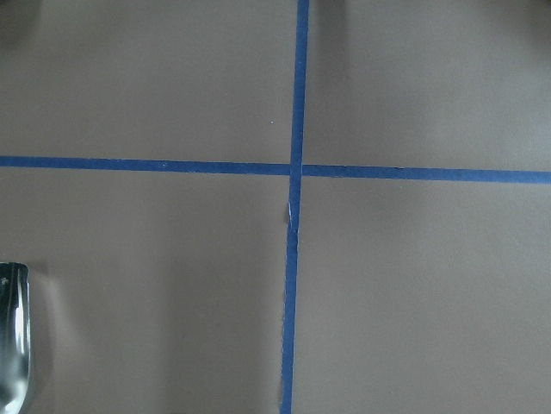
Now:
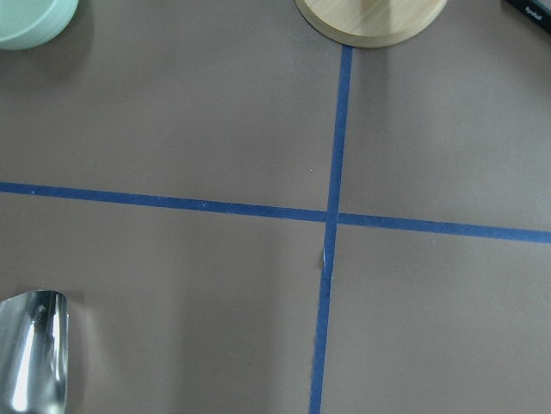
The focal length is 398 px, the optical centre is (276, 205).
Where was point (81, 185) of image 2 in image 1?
[37, 153]
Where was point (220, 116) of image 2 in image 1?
[176, 73]
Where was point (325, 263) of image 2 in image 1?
[290, 217]
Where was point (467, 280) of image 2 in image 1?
[436, 226]
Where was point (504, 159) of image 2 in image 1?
[470, 99]
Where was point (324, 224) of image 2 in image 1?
[288, 177]
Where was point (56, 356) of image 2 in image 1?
[20, 329]
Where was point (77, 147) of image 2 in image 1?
[31, 114]
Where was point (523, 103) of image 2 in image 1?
[487, 39]
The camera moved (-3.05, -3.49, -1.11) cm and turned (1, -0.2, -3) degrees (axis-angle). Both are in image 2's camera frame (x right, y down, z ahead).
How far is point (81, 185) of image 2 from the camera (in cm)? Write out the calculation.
Same point in image 1: (37, 153)
Lens distortion: small
Without the rotation = (37, 153) rotated by (-1, 0.2, 3) degrees = (42, 148)
Parallax in x = 42 - 81 = -39 px
Pixels from centre = 42 - 276 = -234 px
Depth = (focal length × move right - pixels from centre × move ahead) / parallax = (398 × (-3.05) - (-234) × (-1.11)) / (-39) = (-1213.9 - 259.74) / (-39) = -1473.64 / (-39) = 37.8 cm
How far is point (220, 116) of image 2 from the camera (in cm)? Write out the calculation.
Same point in image 1: (176, 73)
Lens distortion: small
Without the rotation = (176, 73) rotated by (-1, 0.2, 3) degrees = (185, 76)
Parallax in y = 76 - 116 = -40 px
Pixels from centre = 76 - 205 = -129 px
Depth = (focal length × move down - pixels from centre × move ahead) / parallax = (398 × (-3.49) - (-129) × (-1.11)) / (-40) = (-1389.02 - 143.19) / (-40) = -1532.21 / (-40) = 38.3 cm
